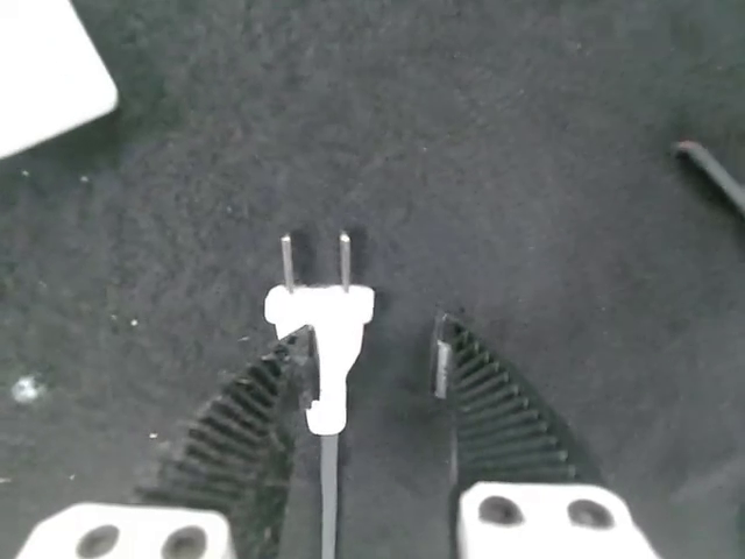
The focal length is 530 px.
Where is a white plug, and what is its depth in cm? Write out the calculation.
Position in the image: (338, 311)
Edges: (266, 317), (360, 341)
Apparent size = √((360 - 266)² + (341 - 317)²) = 97 px
Real size ≈ 2.3 cm
Depth = focal length × real size / apparent size = 530 × 2.3 / 97 = 12.6 cm
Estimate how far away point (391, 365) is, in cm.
13.5
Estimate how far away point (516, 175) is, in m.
0.118
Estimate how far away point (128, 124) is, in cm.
10.9
